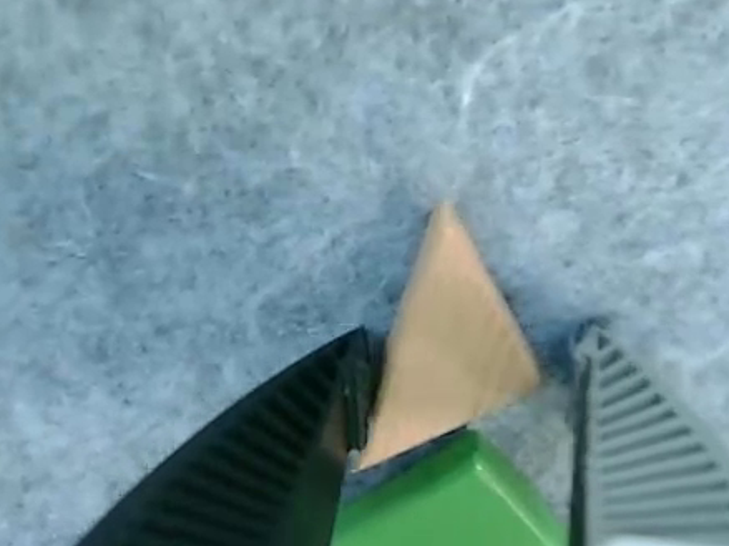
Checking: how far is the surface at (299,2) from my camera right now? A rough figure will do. 9cm
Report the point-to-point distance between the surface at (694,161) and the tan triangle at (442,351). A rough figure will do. 4cm
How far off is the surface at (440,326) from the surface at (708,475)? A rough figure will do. 4cm
